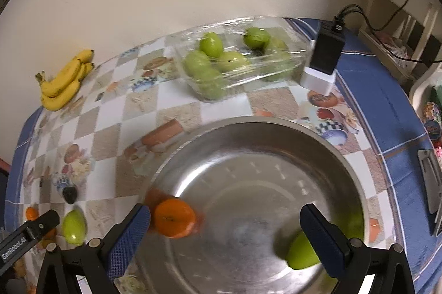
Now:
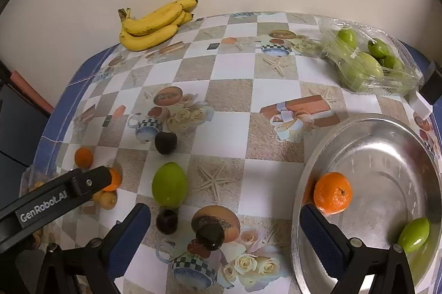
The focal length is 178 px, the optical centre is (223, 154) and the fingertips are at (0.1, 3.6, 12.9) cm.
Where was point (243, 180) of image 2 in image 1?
[115, 216]
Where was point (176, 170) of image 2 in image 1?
[73, 216]
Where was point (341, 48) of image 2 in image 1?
[192, 62]
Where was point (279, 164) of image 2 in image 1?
[137, 197]
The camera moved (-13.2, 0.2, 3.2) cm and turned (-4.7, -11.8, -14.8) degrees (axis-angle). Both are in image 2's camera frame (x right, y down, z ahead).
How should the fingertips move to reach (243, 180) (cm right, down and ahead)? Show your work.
Match in image 1: (115, 216)
Lens distortion: too large to triangulate
Estimated depth ~ 18.7 cm
Right of the camera = (x - centre x) * depth / focal length = (243 - 223) * 18.7 / 178 = 2.1 cm
Down from the camera = (y - centre y) * depth / focal length = (180 - 154) * 18.7 / 178 = 2.7 cm
Offset = (right, down, depth) - fingertips = (2.1, 2.7, 18.7) - (0.1, 3.6, 12.9) = (2.0, -0.9, 5.8) cm
If I closed now, would that point be between the fingertips? no
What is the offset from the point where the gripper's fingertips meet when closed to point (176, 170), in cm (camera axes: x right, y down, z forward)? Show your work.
Match in image 1: (73, 216)
Lens distortion: too large to triangulate
Estimated depth ~ 18.0 cm
Right of the camera ~ -4.9 cm
Down from the camera ~ 1.7 cm
Offset = (right, down, depth) - fingertips = (-4.9, 1.7, 18.0) - (0.1, 3.6, 12.9) = (-5.0, -1.9, 5.1) cm
If I closed now, would that point be between the fingertips? no
